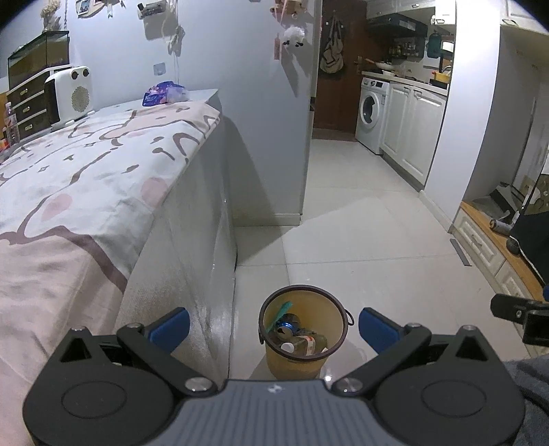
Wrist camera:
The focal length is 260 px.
Am I right that the pale tiled floor at (371, 247) is closer to the camera than the washing machine at (372, 115), or not? Reply YES or NO.
YES
Calculate the distance from the spot at pixel (279, 108) to the blue can at (287, 324).
0.898 m
Has the bed at (178, 240) got more than 0.6 m of space between it and the camera? Reply YES or NO.
NO
Does the camera see the pink-and-white patterned sheet at (69, 178) from a shorter distance than the purple plastic bag at (162, 94)? Reply YES or NO.
YES
what is distance of the spot at pixel (125, 81) to the camera
0.821 m
Give an estimate of the distance between the pale tiled floor at (371, 247) and the spot at pixel (312, 37).
1.098 m
What is the depth value of the small yellow trash bin at (302, 357)?
0.592 m
